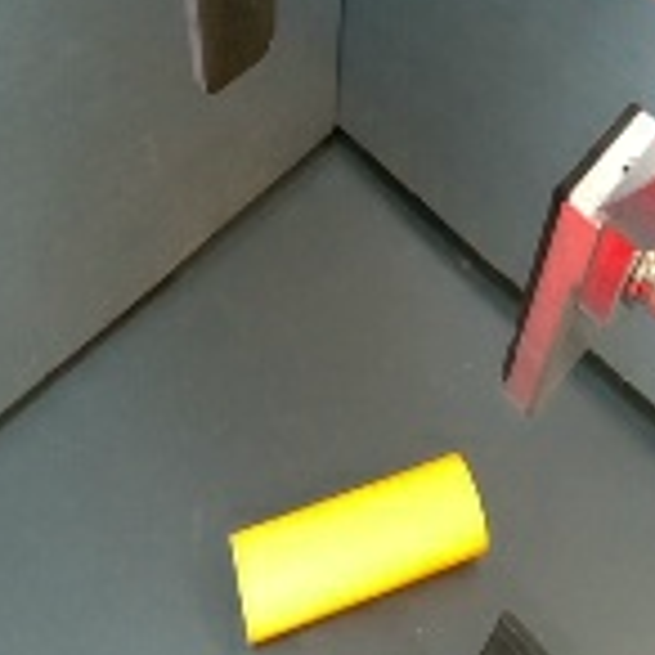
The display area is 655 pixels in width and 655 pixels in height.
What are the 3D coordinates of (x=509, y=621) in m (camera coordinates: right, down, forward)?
(0.064, 0.078, 0.248)

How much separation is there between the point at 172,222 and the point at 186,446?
0.09m

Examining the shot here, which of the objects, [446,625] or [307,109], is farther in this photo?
[307,109]

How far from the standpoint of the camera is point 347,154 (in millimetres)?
412

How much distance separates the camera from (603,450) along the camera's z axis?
323 millimetres

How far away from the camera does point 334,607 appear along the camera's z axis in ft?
0.90

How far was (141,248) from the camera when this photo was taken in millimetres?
350

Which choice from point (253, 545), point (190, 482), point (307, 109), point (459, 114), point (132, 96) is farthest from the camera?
point (307, 109)

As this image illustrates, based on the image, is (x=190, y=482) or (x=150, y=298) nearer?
(x=190, y=482)

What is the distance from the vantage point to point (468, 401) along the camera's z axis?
334mm

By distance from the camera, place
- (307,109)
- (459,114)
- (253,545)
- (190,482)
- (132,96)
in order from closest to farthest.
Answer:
(253,545), (190,482), (132,96), (459,114), (307,109)

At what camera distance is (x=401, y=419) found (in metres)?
0.33

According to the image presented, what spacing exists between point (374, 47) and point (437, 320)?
0.415 ft

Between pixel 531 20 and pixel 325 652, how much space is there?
0.816 feet

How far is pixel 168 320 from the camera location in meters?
0.35

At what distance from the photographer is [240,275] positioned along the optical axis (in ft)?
1.21

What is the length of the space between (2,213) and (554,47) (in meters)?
0.27

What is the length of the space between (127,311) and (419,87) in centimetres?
17.9

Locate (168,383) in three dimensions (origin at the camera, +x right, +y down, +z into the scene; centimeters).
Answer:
(-7.6, 2.0, 33.6)

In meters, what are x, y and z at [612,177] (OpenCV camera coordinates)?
(0.041, -0.016, 0.101)

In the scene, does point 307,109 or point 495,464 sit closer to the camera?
point 495,464

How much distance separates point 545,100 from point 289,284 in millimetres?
146

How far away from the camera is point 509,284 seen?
36.7 cm
